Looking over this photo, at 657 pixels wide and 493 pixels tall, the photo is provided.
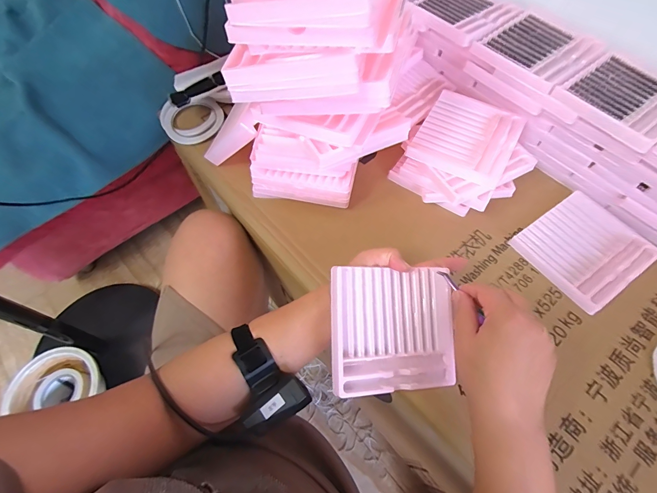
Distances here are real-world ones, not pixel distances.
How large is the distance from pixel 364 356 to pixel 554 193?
1.301 ft

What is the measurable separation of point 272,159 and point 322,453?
1.270ft

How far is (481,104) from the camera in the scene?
20.29 inches

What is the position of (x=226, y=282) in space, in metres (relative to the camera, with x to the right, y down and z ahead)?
(-0.149, 0.052, 0.490)

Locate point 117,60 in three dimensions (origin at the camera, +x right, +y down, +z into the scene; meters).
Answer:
(-0.526, -0.461, 0.831)

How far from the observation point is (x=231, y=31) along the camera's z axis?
312 millimetres

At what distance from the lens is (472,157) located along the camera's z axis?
0.468m

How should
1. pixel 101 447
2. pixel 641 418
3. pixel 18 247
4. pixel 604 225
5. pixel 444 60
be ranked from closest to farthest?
pixel 101 447
pixel 641 418
pixel 604 225
pixel 444 60
pixel 18 247

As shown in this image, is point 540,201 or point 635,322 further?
point 540,201

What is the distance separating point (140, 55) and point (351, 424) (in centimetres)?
102.4

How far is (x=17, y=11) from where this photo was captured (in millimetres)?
977

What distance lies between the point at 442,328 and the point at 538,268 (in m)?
0.175

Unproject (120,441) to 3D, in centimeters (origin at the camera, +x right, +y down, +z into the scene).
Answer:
(-16.9, 15.8, 27.0)

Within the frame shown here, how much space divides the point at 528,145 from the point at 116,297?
3.646 feet

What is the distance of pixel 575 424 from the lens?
0.361 metres

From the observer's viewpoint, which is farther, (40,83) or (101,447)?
(40,83)

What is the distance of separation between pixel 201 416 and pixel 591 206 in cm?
58.5

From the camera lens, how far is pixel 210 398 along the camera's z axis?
342 mm

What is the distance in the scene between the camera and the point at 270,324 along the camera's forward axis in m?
0.380

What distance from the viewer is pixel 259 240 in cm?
51.0

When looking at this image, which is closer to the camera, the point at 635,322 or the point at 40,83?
the point at 635,322

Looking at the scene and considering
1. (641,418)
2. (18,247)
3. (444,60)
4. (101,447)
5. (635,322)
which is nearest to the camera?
(101,447)

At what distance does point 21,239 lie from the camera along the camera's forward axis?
762 mm
